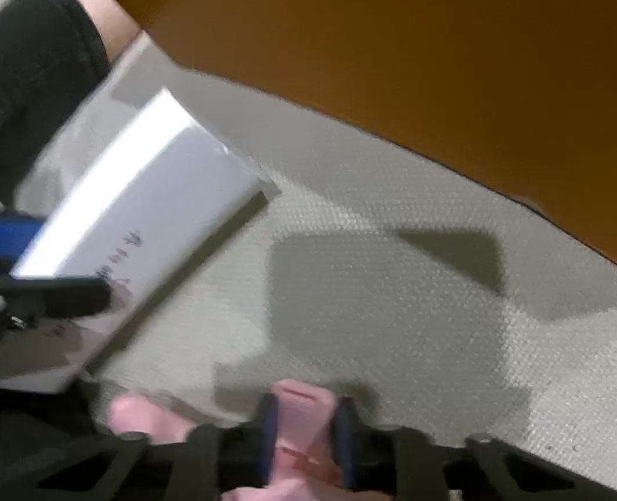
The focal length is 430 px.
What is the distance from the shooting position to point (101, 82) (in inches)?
11.80

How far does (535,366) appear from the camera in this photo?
5.27 inches

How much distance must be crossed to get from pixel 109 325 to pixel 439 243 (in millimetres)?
146

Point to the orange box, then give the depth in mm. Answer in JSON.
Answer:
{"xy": [431, 58], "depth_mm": 121}

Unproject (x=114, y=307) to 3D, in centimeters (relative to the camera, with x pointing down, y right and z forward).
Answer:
(2.3, -8.4, 17.2)

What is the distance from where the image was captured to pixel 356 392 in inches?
6.10

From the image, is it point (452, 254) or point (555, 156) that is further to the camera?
point (452, 254)

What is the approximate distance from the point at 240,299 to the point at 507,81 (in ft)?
0.448

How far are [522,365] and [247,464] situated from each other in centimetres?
10.3

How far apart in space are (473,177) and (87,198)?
0.152 meters

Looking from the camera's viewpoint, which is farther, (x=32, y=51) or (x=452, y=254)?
(x=32, y=51)

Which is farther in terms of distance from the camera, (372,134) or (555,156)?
(372,134)

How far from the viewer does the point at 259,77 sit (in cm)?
21.0

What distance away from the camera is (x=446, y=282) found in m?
0.156

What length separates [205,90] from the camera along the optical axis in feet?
0.793

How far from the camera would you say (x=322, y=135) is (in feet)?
0.651

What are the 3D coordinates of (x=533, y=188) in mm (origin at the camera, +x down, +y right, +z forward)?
(-25, 81, 141)

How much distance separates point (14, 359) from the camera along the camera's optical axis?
0.139 m
